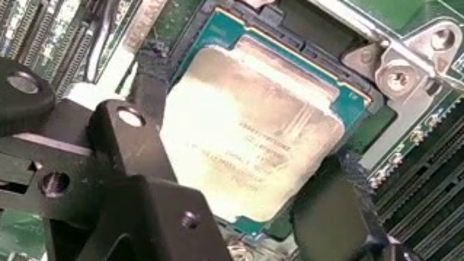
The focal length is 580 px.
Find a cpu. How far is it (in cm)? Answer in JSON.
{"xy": [246, 127], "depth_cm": 14.4}
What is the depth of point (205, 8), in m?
0.133
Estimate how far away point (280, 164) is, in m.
0.151
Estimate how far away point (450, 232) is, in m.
0.169
